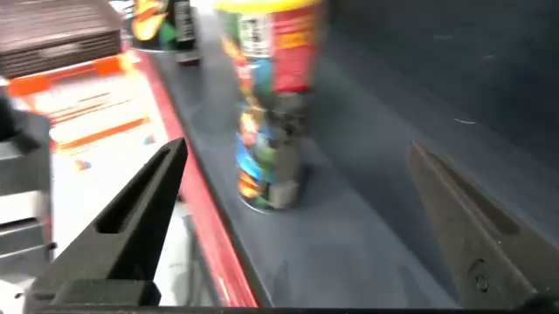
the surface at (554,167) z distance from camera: 27.1 cm.
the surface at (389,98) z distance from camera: 41.7 cm.
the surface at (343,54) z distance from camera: 47.4 cm.
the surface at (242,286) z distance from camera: 25.8 cm.
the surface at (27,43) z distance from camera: 66.9 cm.
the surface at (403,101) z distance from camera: 39.9 cm.
